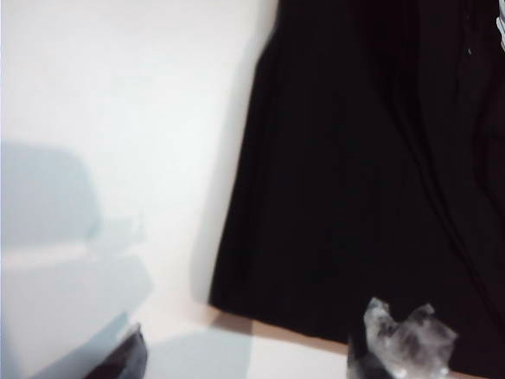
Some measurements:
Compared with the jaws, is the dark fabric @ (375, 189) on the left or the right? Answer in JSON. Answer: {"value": "right"}
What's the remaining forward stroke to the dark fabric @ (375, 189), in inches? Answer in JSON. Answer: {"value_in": 5.5}
